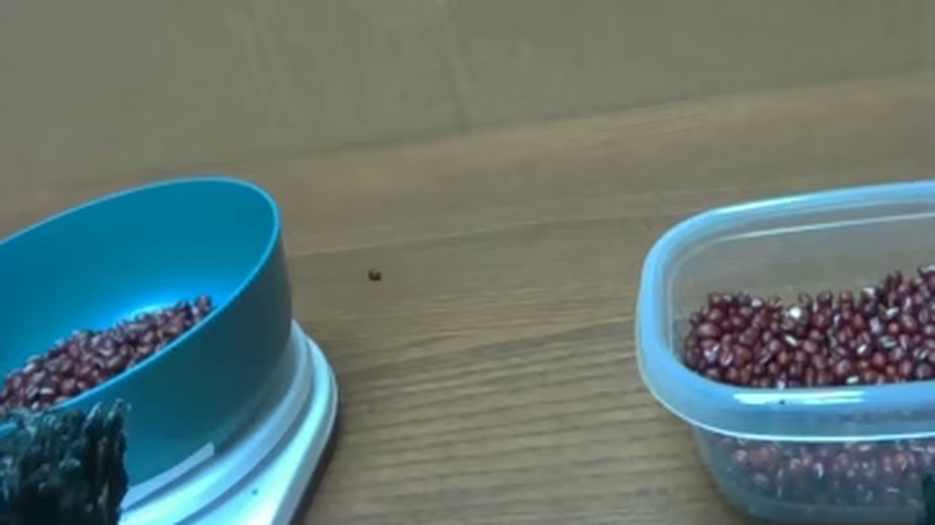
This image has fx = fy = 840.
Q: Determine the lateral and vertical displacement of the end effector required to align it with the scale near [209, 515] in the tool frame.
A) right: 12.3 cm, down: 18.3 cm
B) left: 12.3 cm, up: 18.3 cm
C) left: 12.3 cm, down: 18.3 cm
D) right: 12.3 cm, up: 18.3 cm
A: C)
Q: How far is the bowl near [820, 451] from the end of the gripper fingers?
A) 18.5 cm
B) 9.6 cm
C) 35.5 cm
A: A)
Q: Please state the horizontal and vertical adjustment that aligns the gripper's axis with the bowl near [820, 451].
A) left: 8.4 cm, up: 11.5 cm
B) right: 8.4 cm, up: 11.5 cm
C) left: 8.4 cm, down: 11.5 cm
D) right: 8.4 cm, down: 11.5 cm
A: D)
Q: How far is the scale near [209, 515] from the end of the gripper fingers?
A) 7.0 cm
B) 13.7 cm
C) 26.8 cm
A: C)
